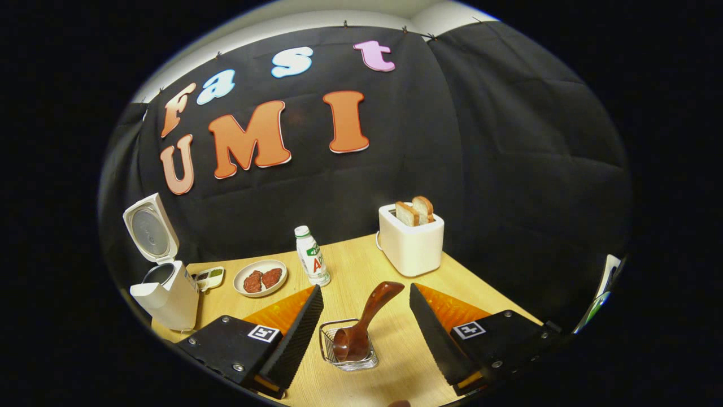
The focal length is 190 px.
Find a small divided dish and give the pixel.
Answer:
(208, 277)

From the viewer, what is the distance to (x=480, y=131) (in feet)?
1.984

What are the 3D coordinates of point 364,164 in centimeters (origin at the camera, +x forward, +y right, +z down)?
(68.9, 0.5, -19.2)

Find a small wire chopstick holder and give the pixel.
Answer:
(365, 364)

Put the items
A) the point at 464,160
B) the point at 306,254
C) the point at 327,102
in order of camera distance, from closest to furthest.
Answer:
the point at 306,254, the point at 327,102, the point at 464,160

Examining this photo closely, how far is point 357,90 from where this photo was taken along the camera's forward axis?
592 millimetres

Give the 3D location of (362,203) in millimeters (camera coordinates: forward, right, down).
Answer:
(730, -4, -22)

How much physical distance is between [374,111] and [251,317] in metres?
0.774

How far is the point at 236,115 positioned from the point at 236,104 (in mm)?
67

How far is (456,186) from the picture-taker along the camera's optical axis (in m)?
0.819

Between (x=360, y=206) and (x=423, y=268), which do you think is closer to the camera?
(x=423, y=268)

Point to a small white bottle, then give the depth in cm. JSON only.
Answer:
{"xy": [312, 256], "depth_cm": 40.2}

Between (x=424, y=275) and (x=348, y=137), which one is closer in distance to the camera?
(x=424, y=275)

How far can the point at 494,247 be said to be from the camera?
646mm

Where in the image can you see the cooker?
(164, 285)

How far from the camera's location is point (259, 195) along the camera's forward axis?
2.034 ft

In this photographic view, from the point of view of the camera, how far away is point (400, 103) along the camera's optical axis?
2.122 ft

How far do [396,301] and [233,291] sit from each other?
491mm

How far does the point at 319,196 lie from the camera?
0.682 meters

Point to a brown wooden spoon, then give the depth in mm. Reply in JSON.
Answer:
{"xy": [364, 322], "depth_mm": 176}

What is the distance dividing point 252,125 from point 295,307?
0.726 m

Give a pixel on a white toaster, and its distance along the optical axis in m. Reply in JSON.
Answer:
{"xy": [410, 237], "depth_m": 0.371}

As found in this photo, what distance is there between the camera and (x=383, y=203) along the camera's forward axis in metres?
0.752
